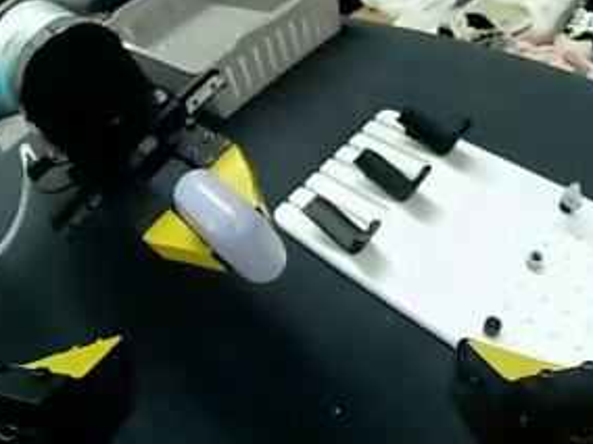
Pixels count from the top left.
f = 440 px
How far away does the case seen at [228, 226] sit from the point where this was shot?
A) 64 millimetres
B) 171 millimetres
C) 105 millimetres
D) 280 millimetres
B

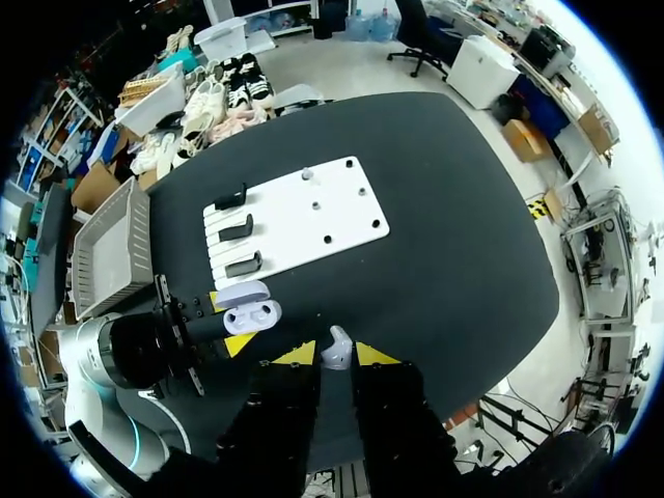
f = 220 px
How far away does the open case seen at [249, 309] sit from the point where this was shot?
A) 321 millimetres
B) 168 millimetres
B

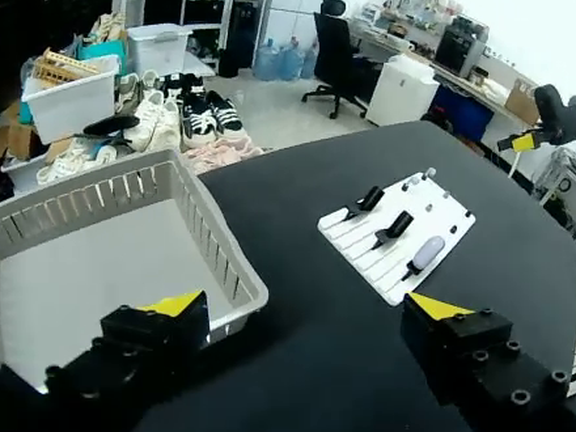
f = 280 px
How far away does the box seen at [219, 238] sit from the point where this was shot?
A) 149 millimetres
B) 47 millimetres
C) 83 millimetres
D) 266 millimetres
D

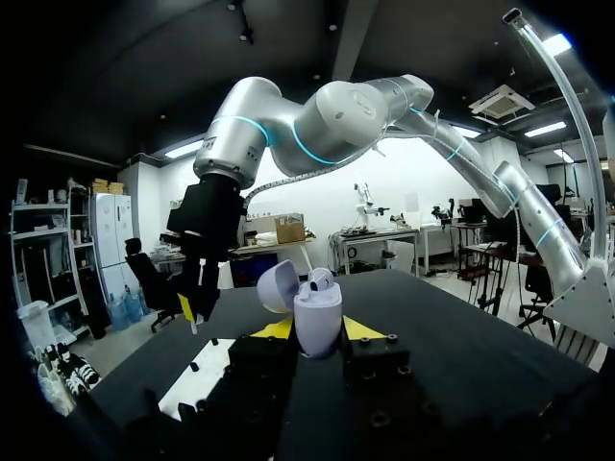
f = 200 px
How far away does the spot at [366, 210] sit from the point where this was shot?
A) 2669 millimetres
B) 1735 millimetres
A

